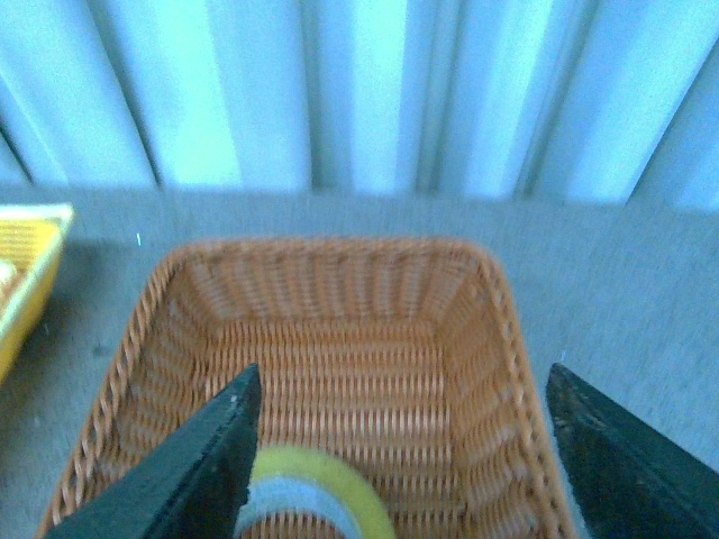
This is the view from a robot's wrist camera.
Estimate, in the real 3D scene, the distance from the surface at column 190, row 279 to the surface at column 220, row 166.
Answer: The 3D distance between the surface at column 190, row 279 and the surface at column 220, row 166 comes to 16.3 centimetres.
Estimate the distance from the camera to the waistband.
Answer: I'd need a view that shows the waistband, and this one doesn't.
